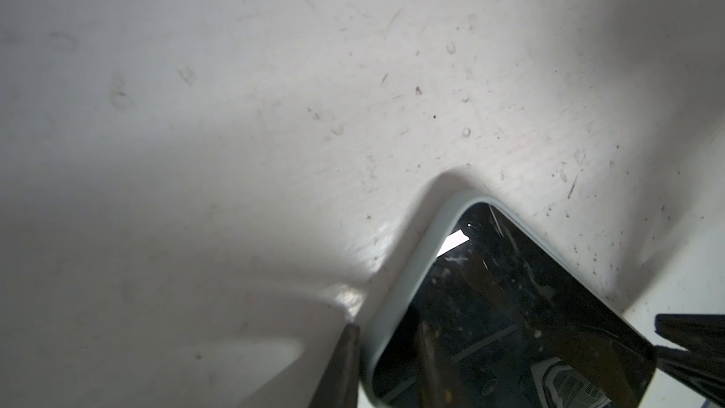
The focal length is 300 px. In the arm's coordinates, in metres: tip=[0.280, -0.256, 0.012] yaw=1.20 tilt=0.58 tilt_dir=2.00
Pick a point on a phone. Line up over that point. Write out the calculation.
Phone: pixel (553, 365)
Where the gripper would land: (383, 339)
Gap right in the picture ≈ 0.072 m
Gap up in the picture ≈ -0.026 m
Picture right, in the arm's axes = (cos(yaw), sin(yaw)) = (cos(1.20), sin(1.20)) = (0.362, 0.932)
Picture up, in the arm's axes = (-sin(yaw), cos(yaw)) = (-0.932, 0.362)
Move = gap right × picture right + gap up × picture up = 0.072 × (0.362, 0.932) + (-0.026) × (-0.932, 0.362) = (0.050, 0.058) m
Goal = tip + move = (0.280, -0.256) + (0.050, 0.058) = (0.330, -0.198) m
Length of the move = √(0.050² + 0.058²) = 0.077 m
Lined up to begin with (within 0.02 m)? 0.077 ≥ 0.02, so no
